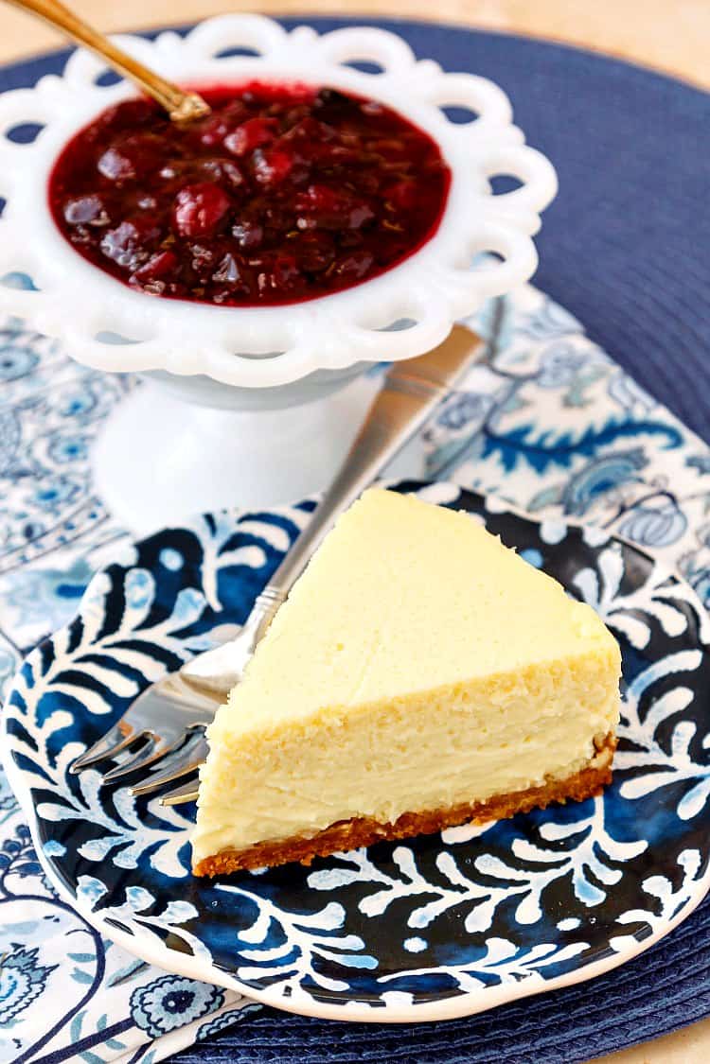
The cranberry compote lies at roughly 514 millimetres from the camera.
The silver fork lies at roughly 498 millimetres from the camera.
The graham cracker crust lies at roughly 480 millimetres from the camera.
